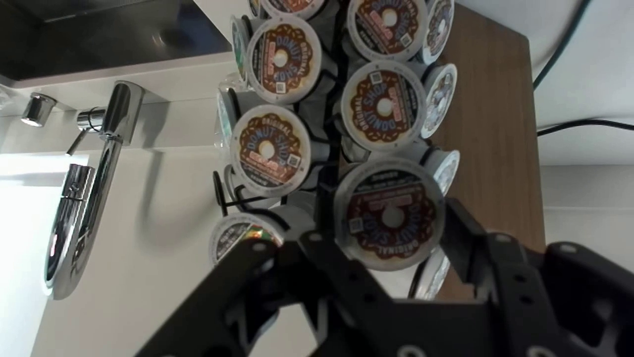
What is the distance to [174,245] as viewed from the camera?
67.0cm

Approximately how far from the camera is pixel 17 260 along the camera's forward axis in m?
0.88

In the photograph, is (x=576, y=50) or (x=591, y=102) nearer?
(x=576, y=50)

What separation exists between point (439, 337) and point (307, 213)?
11.1 centimetres

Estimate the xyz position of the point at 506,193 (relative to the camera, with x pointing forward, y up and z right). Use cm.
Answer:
(38.4, -1.5, 19.8)

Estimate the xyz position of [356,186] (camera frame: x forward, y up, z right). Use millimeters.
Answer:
(156, -3, 16)

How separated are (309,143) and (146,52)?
0.73m

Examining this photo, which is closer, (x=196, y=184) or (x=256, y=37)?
(x=256, y=37)

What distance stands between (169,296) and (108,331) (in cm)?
14.3

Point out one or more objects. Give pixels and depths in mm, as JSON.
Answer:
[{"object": "coffee pod", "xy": [390, 198], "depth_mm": 157}]

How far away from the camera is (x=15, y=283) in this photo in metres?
0.85

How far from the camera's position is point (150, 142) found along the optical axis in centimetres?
73.2

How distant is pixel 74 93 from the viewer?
0.75 meters

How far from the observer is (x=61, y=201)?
452 millimetres

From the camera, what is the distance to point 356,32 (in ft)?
0.63

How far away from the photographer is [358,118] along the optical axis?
178 millimetres

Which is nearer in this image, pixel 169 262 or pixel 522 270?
pixel 522 270
